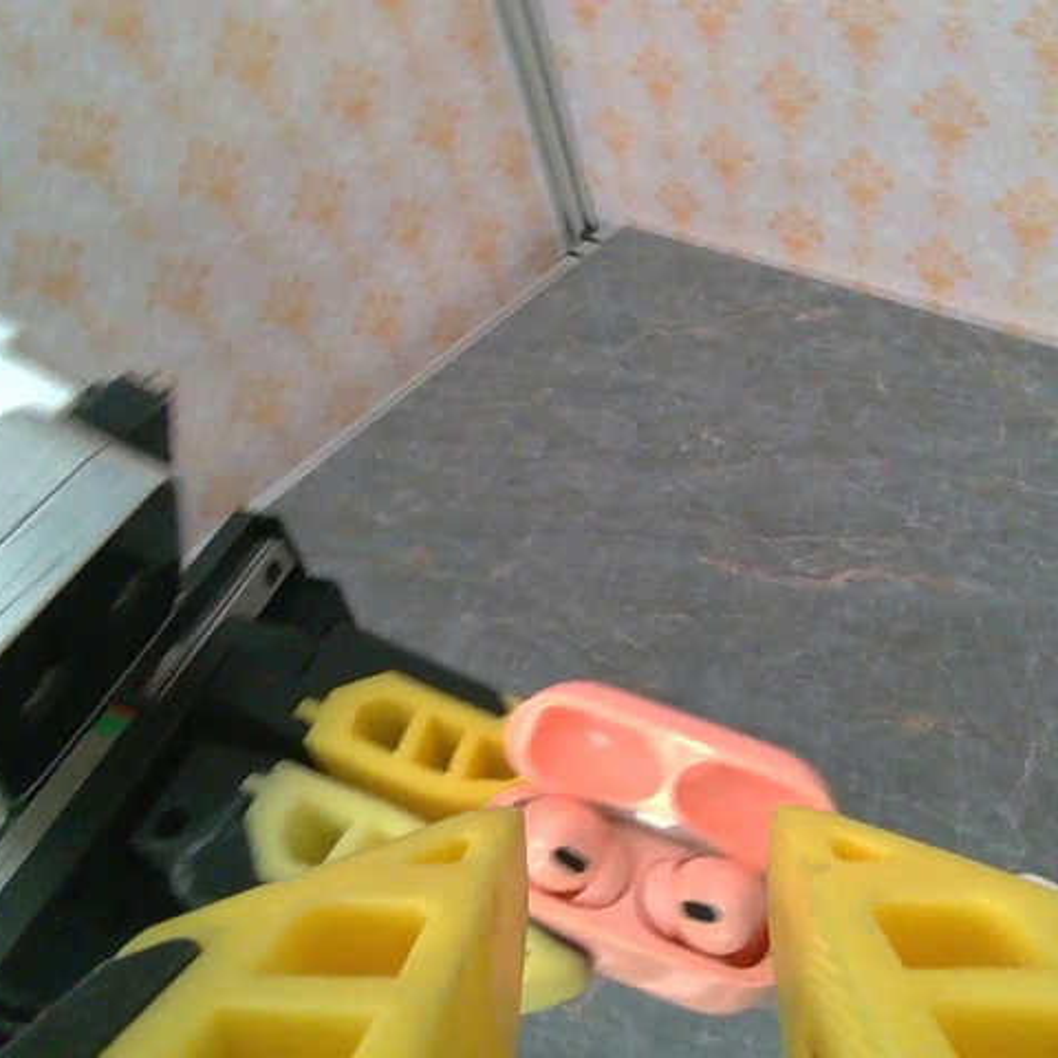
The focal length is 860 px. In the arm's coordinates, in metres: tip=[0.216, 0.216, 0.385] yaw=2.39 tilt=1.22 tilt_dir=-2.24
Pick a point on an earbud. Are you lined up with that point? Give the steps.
Earbud: pixel (580, 860)
Where the gripper would land if lowered straight down: (730, 1006)
Gap right in the image ~ -0.023 m
Gap up in the image ~ 0.021 m
Image right, in the arm's axes = (cos(yaw), sin(yaw)) = (cos(2.39), sin(2.39)) = (-0.731, 0.683)
Image up, in the arm's axes = (-sin(yaw), cos(yaw)) = (-0.683, -0.731)
Move = gap right * image right + gap up * image up = -0.023 * (-0.731, 0.683) + 0.021 * (-0.683, -0.731) = (0.002, -0.031) m
Target = tip + move = (0.216, 0.216) + (0.002, -0.031) = (0.218, 0.185) m
Length of the move = sqrt(0.002**2 + (-0.031)**2) = 0.031 m
Lined up (within 0.02 m)? 0.031 >= 0.02, so no
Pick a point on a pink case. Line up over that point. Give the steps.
Pink case: pixel (668, 770)
Where the gripper would land if lowered straight down: (730, 1006)
Gap right in the image ~ -0.007 m
Gap up in the image ~ 0.033 m
Image right, in the arm's axes = (cos(yaw), sin(yaw)) = (cos(2.39), sin(2.39)) = (-0.731, 0.683)
Image up, in the arm's axes = (-sin(yaw), cos(yaw)) = (-0.683, -0.731)
Move = gap right * image right + gap up * image up = -0.007 * (-0.731, 0.683) + 0.033 * (-0.683, -0.731) = (-0.017, -0.029) m
Target = tip + move = (0.216, 0.216) + (-0.017, -0.029) = (0.199, 0.187) m
Length of the move = sqrt((-0.017)**2 + (-0.029)**2) = 0.034 m
Lined up before moving (within 0.02 m)? 0.034 >= 0.02, so no
